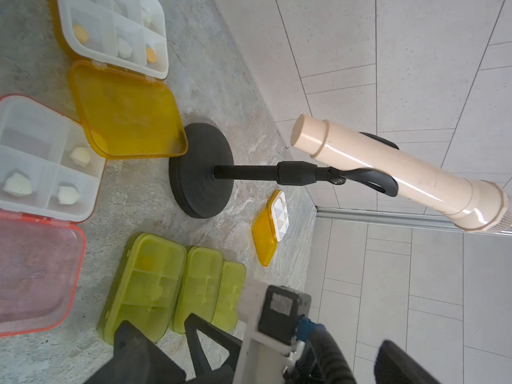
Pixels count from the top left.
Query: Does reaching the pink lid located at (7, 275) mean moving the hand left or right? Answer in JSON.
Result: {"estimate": "left"}
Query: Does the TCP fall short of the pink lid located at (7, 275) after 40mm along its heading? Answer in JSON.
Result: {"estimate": true}
